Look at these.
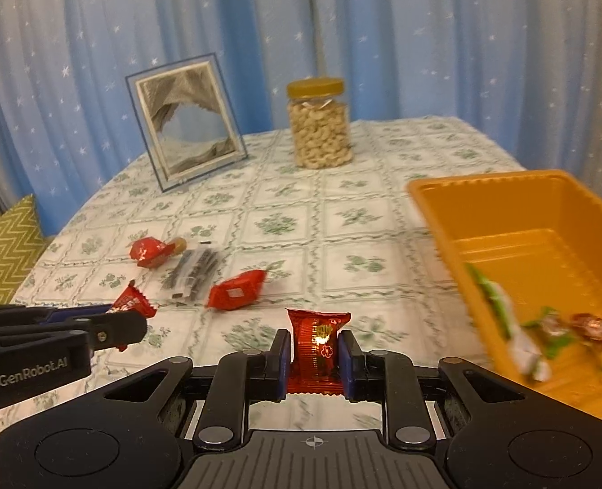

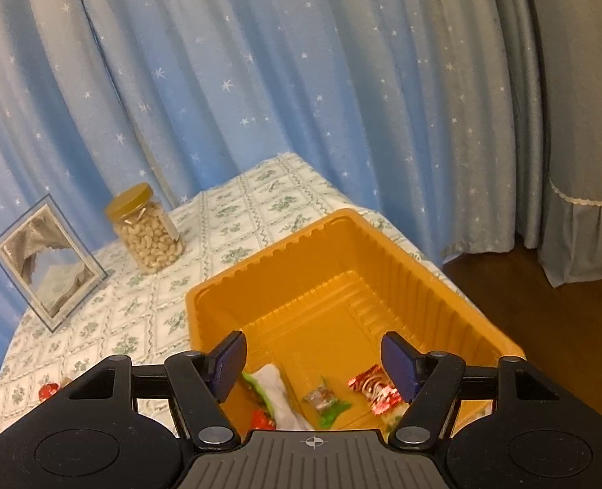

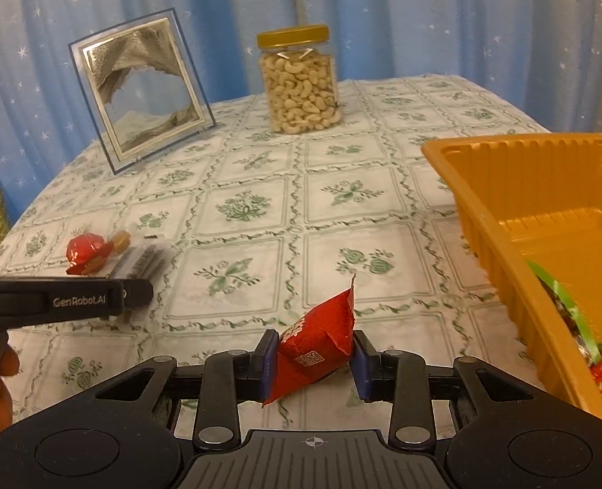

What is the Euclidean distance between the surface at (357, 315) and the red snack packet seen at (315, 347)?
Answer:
About 3.0 inches.
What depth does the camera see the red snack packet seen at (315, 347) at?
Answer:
About 4.8 inches.
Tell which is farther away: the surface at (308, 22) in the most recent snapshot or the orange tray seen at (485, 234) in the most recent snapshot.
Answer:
The surface at (308, 22) in the most recent snapshot.
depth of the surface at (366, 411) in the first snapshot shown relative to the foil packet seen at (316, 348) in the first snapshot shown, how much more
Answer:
About 2.8 inches.
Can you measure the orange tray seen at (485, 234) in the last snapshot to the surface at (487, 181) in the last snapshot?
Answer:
About 4.0 inches.
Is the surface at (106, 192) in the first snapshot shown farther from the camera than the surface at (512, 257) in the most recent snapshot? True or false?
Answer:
True.
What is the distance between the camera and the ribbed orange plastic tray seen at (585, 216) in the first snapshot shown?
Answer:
About 10.2 inches.
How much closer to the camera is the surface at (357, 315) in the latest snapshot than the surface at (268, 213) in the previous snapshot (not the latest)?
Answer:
15.0 inches.
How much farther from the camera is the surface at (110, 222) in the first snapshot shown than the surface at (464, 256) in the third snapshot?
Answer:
11.2 inches.
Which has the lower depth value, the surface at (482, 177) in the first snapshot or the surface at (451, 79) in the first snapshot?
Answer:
The surface at (482, 177) in the first snapshot.
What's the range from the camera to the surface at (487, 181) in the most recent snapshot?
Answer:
About 8.5 inches.
